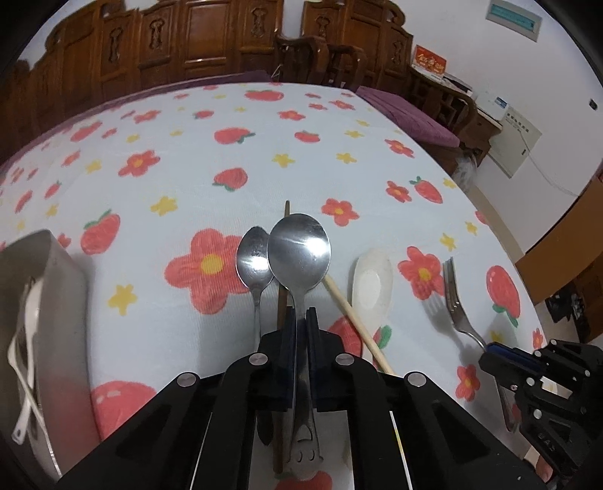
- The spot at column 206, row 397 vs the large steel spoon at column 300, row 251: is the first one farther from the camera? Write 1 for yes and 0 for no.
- 0
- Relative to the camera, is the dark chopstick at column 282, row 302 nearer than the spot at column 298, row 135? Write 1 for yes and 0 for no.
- 1
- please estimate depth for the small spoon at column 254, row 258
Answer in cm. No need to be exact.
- About 16 centimetres
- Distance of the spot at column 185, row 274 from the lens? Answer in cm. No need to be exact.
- About 15 centimetres
